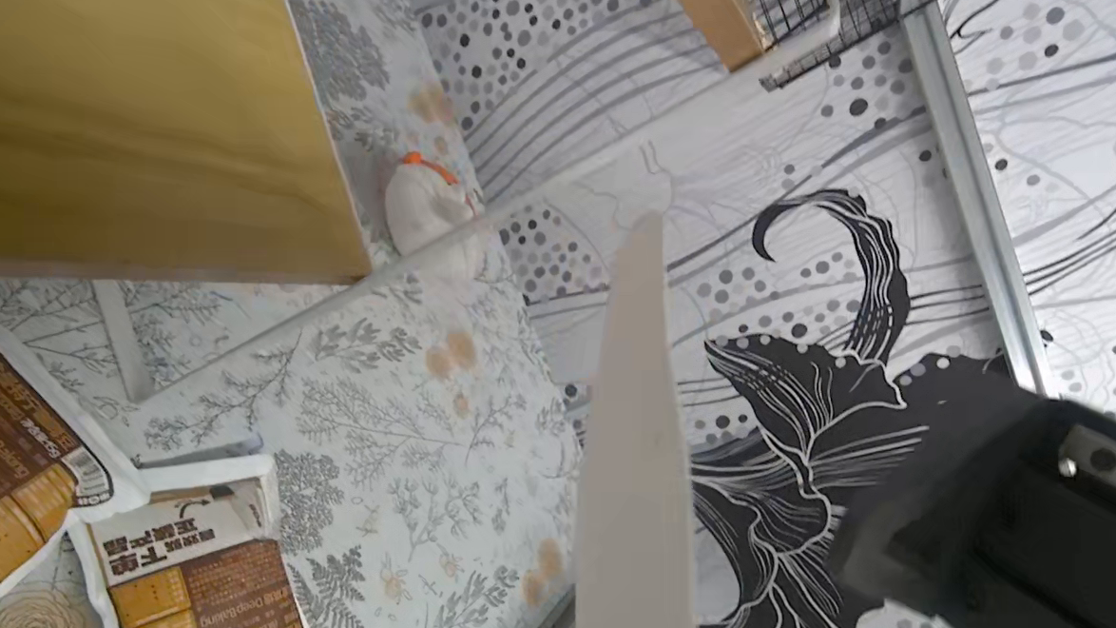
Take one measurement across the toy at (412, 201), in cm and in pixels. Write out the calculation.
Real span ~ 6.4 cm
Opposite edges: (386, 216), (457, 176)
Span in pixels = sqrt((457 - 386)**2 + (216 - 176)**2) = 81 px
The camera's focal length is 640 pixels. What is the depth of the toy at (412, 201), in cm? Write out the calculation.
Distance from the camera = focal length * real span / span in pixels = 640 * 6.4 / 81 = 50.6 cm
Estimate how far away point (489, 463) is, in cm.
57.5
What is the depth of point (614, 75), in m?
0.692
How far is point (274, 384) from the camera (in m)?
0.405
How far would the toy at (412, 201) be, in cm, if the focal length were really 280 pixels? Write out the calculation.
Distance from the camera = focal length * real span / span in pixels = 280 * 6.4 / 81 = 22.1 cm
